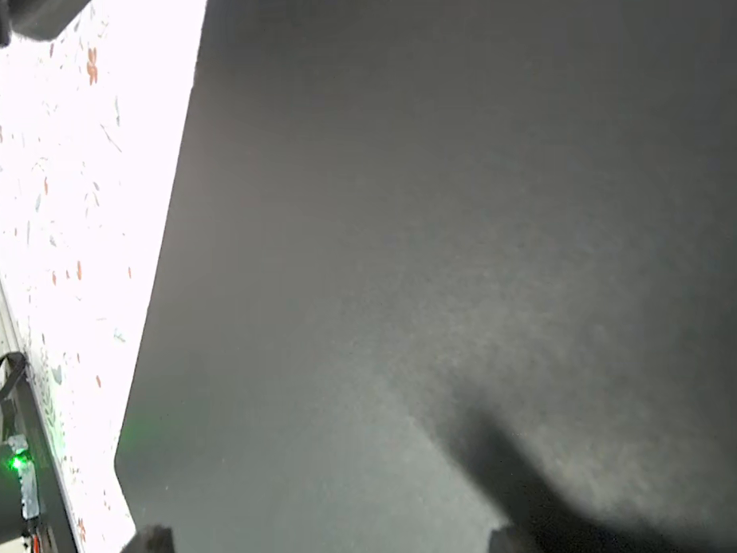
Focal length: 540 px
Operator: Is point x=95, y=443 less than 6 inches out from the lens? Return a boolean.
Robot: False
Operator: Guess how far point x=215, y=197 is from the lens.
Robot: 16.8 centimetres.
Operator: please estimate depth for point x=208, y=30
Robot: 16.2 centimetres.
